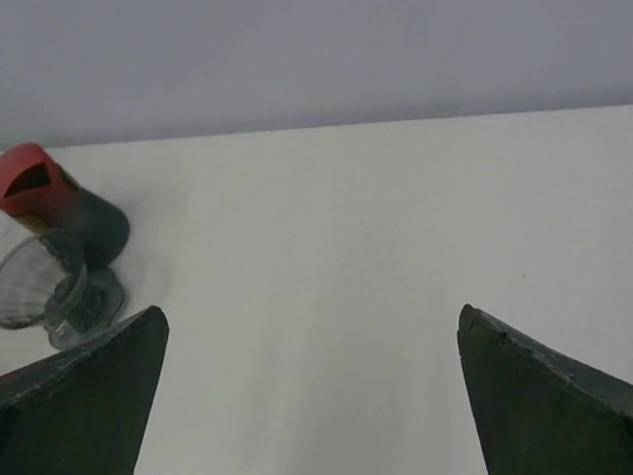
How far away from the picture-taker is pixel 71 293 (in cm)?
45.5

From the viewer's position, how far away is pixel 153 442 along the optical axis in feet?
1.42

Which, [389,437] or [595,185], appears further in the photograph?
[595,185]

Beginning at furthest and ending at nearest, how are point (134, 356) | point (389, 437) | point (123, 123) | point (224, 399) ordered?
point (123, 123) → point (224, 399) → point (389, 437) → point (134, 356)

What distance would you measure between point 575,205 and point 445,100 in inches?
6.88

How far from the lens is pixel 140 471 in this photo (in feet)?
1.38

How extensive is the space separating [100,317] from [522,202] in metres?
0.43

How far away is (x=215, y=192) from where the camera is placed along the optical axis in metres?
0.57

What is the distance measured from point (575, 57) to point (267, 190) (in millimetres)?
332

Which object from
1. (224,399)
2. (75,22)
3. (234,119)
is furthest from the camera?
(234,119)

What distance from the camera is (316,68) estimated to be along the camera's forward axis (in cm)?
52.2

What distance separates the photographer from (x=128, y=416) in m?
0.12

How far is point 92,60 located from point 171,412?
1.305 feet

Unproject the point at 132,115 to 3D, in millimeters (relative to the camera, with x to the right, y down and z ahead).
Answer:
(-235, -155, 637)

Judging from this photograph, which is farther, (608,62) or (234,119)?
(234,119)

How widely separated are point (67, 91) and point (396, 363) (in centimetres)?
51.4

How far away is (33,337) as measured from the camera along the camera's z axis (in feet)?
1.75

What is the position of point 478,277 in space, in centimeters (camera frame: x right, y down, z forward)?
(14.2, 3.5, 43.1)

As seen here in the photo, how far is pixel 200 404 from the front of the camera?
440 mm

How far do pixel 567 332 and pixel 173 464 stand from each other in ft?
1.13

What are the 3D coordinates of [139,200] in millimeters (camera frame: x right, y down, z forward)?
(-214, -45, 603)

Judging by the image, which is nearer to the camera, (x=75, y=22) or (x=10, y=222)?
(x=75, y=22)

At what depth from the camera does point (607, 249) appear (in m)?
0.41
